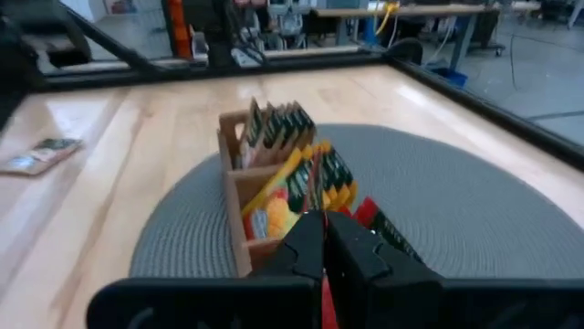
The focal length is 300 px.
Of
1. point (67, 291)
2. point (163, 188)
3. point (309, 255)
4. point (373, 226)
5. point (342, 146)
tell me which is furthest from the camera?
point (342, 146)

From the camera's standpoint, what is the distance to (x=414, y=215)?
0.275m

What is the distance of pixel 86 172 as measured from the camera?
0.337 metres

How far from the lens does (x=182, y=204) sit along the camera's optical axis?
0.290 meters

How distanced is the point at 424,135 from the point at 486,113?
5.08 inches

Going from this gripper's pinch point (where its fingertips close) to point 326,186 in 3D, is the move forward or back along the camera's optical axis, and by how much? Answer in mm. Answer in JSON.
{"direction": "forward", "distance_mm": 102}

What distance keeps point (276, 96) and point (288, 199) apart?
346 millimetres

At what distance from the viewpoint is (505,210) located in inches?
11.00

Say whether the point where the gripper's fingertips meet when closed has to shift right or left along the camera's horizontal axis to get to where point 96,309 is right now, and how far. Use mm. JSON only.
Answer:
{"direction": "left", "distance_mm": 36}

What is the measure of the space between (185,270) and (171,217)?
6.4cm

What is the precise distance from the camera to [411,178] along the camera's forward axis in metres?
0.320

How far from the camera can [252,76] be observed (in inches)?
24.29

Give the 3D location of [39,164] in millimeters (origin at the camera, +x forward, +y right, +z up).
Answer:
(348, -299, 3)

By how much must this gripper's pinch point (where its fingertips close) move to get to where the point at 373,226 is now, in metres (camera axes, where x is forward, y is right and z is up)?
(0.075, 0.039, -0.018)

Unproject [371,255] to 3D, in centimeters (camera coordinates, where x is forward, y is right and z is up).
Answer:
(6.9, 1.8, -2.1)

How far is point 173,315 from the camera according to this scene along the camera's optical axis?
0.038 m

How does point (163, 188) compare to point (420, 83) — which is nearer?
point (163, 188)

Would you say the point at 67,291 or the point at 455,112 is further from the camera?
the point at 455,112

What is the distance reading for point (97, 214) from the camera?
0.281 meters

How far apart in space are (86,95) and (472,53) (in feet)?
13.838

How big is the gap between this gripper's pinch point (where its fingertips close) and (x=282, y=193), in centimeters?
11.1

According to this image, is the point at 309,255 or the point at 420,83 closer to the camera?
the point at 309,255

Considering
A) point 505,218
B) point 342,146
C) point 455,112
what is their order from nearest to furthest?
point 505,218 → point 342,146 → point 455,112

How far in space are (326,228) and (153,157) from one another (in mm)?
327

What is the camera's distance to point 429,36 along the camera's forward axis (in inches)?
131.22

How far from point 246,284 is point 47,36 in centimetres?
26.2

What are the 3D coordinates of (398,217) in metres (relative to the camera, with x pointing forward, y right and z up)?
(0.273, 0.096, -0.046)
